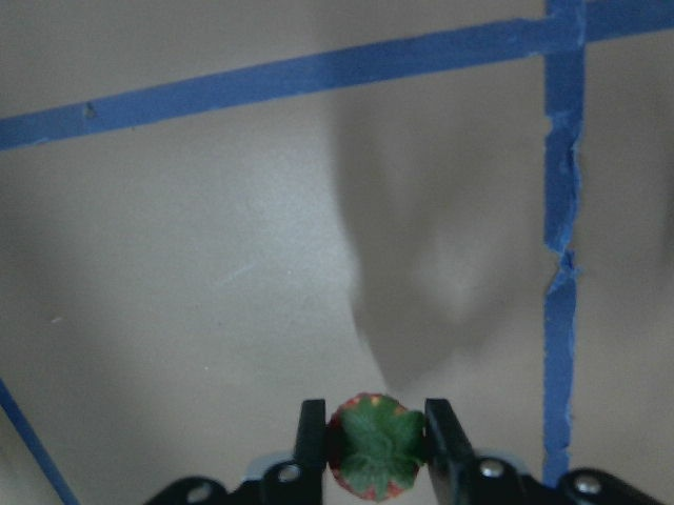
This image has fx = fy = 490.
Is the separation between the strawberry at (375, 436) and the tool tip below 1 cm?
No.
